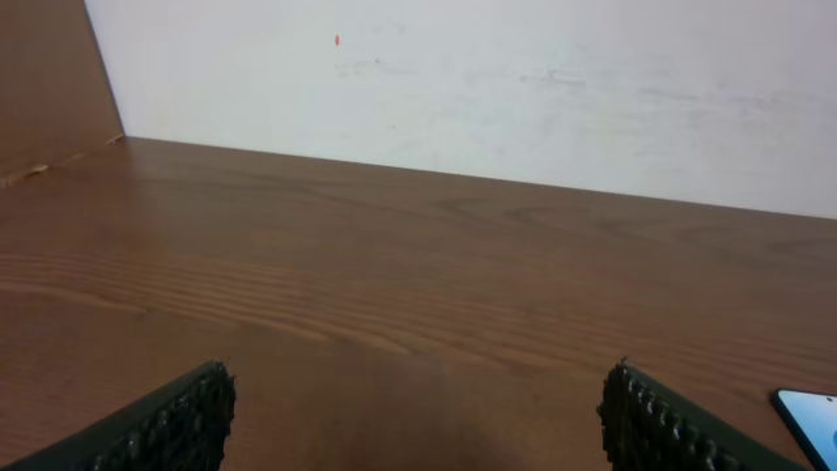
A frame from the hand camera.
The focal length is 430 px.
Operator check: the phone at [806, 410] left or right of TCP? Right.
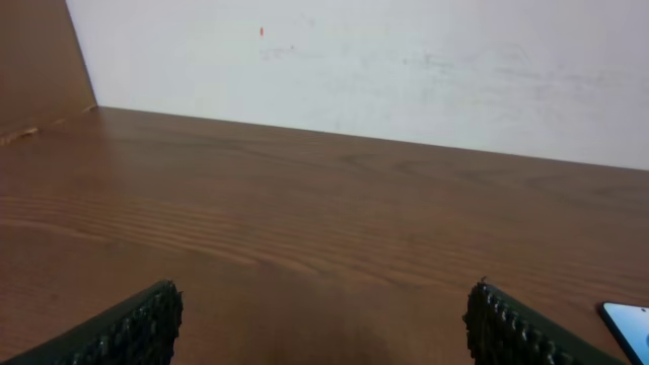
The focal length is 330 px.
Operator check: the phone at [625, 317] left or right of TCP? Right.
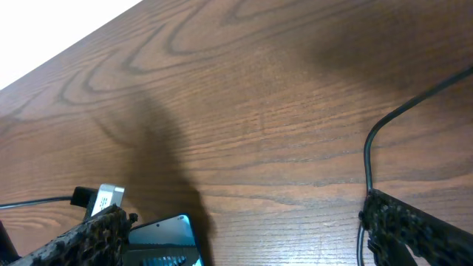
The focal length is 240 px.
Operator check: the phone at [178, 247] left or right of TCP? Left.
